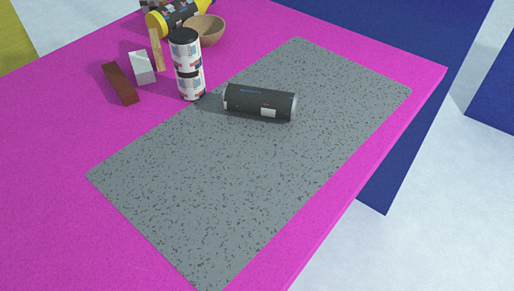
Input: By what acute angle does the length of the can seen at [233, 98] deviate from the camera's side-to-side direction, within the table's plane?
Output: Around 14 deg
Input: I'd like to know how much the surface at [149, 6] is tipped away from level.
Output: Around 90 deg
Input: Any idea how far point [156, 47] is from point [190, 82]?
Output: Around 5in
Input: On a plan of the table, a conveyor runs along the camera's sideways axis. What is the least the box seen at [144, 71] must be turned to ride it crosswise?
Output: Around 23 deg
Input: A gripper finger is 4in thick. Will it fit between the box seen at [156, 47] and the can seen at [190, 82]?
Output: No
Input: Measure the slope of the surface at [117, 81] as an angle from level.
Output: Around 0 deg
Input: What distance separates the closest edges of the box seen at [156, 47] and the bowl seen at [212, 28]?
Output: Around 2in
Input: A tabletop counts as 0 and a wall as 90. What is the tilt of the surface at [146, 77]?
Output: Around 90 deg
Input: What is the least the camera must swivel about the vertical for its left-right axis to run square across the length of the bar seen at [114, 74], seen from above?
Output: Around 34 deg
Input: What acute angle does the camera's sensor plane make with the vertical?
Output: Around 48 deg
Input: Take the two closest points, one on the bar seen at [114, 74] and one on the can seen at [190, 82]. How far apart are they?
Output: Around 3in
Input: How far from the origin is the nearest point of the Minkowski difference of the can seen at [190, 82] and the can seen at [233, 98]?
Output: Around 2in
